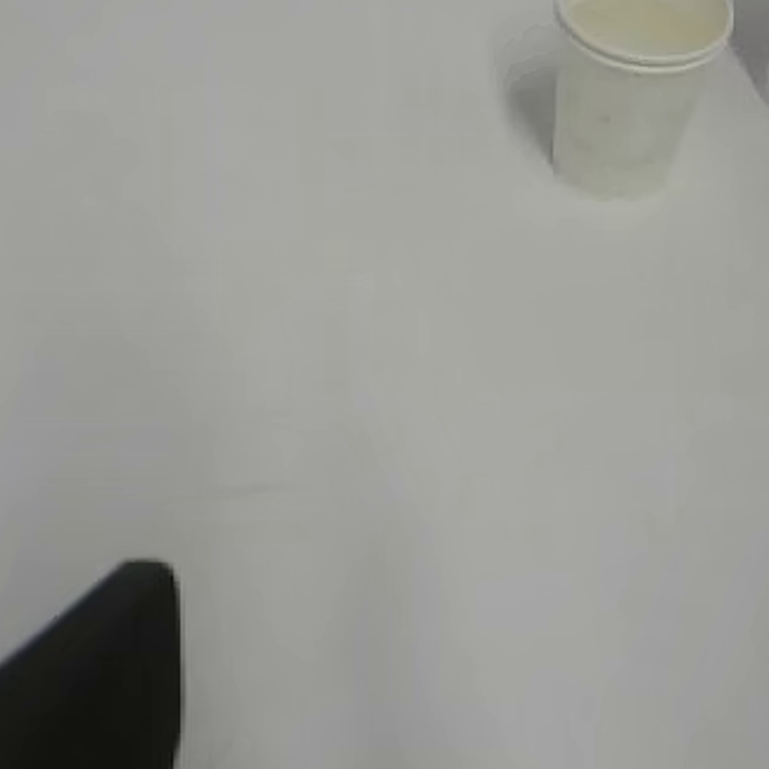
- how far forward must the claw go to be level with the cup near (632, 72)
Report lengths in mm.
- 349 mm in the pointing direction.
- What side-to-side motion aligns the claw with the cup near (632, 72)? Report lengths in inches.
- My estimate is 2.2 in right.
